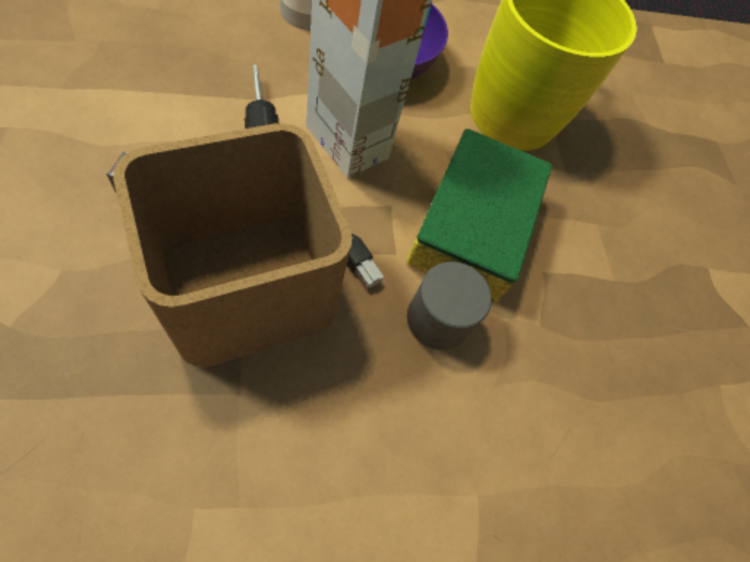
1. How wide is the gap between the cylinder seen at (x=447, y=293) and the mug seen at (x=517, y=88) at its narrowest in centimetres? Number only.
13.8
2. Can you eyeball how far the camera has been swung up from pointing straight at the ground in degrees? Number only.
28
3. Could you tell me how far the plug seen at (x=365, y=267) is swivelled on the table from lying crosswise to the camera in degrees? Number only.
57
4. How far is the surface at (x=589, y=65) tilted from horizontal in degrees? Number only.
90
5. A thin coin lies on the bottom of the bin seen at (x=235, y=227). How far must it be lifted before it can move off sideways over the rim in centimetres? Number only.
8.4
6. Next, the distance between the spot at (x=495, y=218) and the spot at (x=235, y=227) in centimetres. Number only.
16.8
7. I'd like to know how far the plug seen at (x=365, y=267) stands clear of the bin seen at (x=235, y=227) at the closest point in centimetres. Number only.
1.5
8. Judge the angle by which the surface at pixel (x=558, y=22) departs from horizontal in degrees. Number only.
88
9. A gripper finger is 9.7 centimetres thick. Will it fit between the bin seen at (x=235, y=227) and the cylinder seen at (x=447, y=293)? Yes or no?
No.
